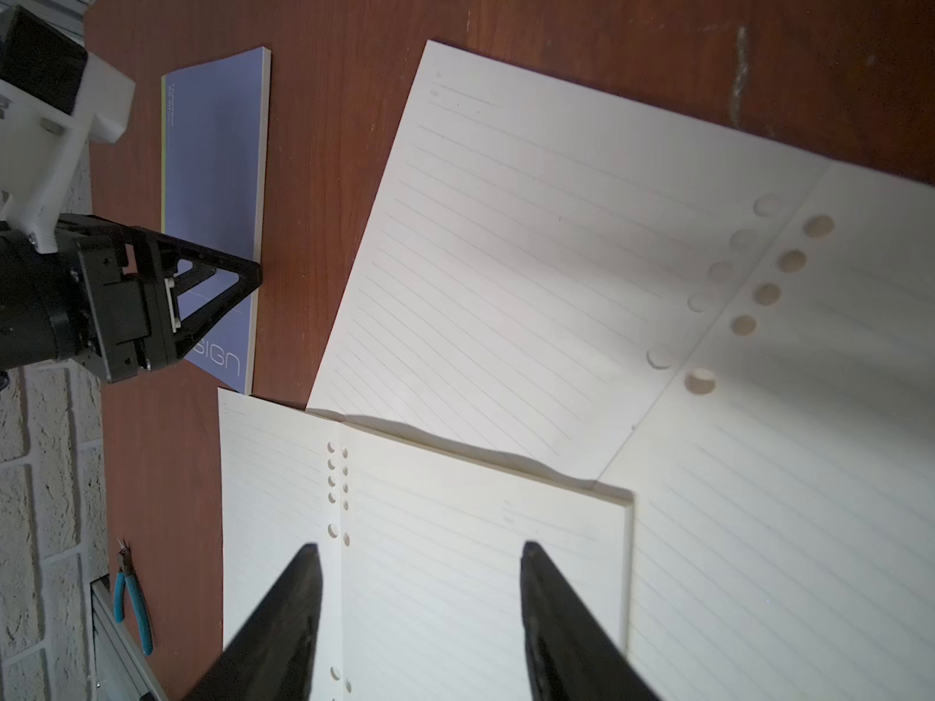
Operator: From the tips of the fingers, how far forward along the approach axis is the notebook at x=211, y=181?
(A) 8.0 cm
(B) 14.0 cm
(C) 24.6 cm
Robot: (C)
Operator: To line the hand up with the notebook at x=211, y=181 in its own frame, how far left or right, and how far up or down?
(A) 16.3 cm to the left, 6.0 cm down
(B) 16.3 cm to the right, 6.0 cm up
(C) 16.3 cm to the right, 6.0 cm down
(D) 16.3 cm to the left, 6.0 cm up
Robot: (D)
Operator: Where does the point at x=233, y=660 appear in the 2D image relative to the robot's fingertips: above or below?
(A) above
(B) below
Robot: (B)
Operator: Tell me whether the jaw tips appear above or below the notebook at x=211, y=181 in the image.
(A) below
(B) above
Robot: (A)
